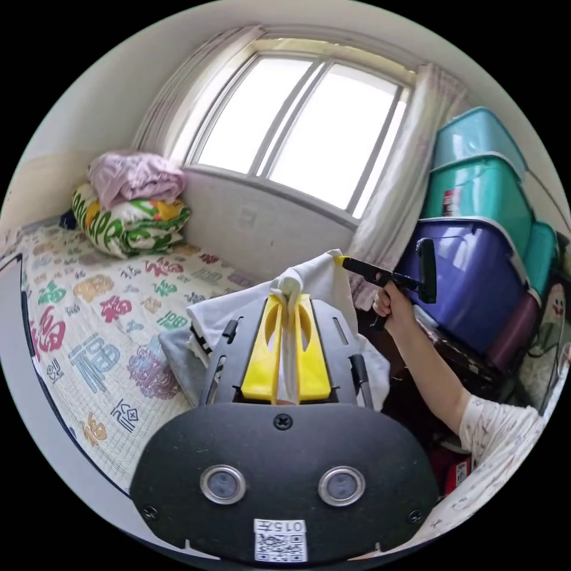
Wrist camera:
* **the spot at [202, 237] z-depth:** 1.6 m.
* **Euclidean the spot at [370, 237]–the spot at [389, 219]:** 0.2 m.
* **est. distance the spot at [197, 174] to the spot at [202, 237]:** 0.7 m.
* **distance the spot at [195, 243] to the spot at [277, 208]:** 1.0 m.
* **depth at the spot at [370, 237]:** 1.0 m.
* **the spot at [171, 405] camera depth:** 0.3 m.
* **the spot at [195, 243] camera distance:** 1.6 m.
